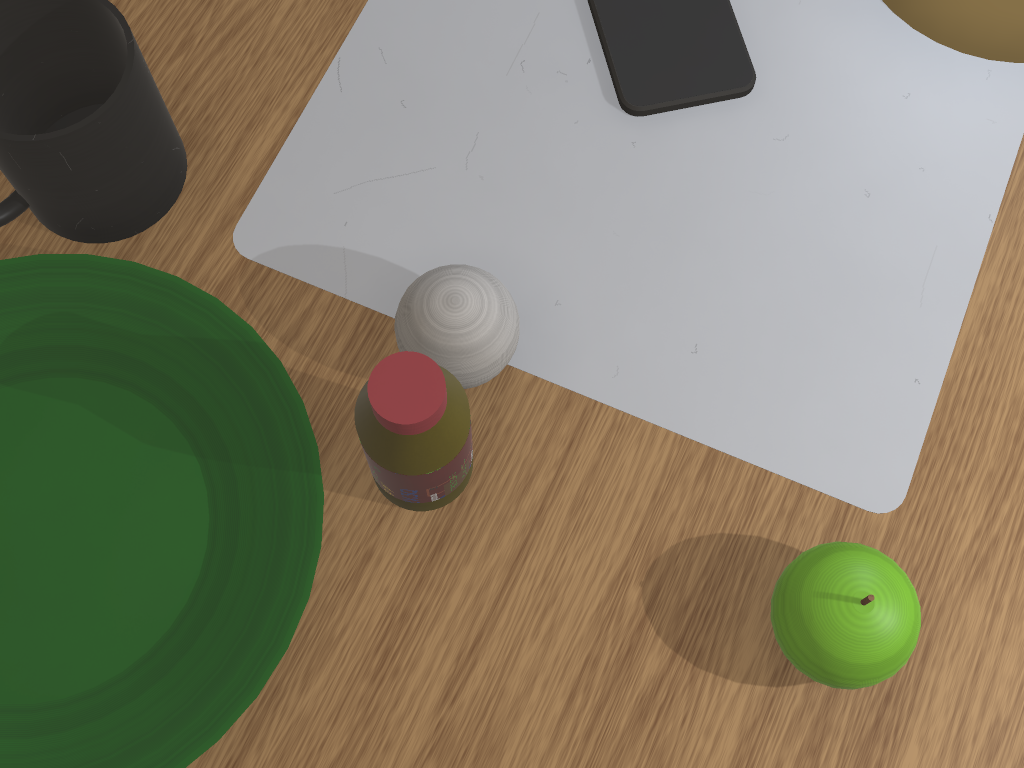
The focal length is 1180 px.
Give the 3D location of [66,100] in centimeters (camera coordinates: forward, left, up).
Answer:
(59.2, 22.4, 14.3)

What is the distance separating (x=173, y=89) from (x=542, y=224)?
0.677 ft

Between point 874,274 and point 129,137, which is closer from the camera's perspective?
point 129,137

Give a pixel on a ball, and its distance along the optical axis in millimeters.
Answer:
(459, 322), 505 millimeters

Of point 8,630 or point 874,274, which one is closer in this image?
point 8,630

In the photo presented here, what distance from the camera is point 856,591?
46.6cm

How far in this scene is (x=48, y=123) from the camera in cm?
59.5

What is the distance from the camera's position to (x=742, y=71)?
23.95 inches

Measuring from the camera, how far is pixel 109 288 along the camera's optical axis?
0.55 m

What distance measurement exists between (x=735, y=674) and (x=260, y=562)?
21.1cm

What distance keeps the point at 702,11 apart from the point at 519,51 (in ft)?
0.33

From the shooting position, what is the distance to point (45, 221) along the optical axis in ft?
1.87

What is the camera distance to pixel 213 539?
1.712 feet

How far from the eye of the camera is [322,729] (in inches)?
19.62

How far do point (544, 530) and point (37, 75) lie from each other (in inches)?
12.85

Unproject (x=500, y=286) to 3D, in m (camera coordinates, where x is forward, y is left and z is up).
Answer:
(0.523, 0.005, 0.043)

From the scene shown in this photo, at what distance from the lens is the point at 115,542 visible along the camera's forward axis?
52.2cm
